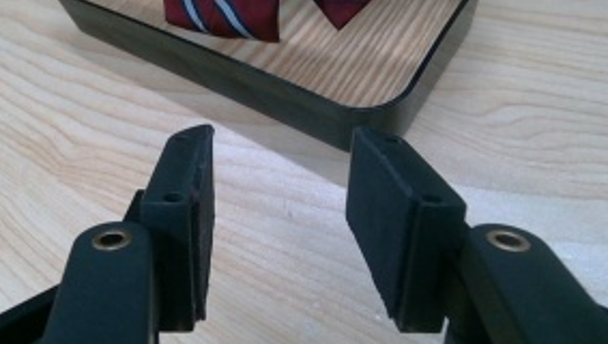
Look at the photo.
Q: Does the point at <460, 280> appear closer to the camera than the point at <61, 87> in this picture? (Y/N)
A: Y
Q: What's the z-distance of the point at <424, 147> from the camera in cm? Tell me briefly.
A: Roughly 18.7 centimeters.
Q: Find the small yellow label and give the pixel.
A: This image doesn't seem to have a small yellow label in it.
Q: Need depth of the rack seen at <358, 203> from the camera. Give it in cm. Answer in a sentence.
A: I'd need a view that shows the rack, and this one doesn't.
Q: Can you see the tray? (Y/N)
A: Y
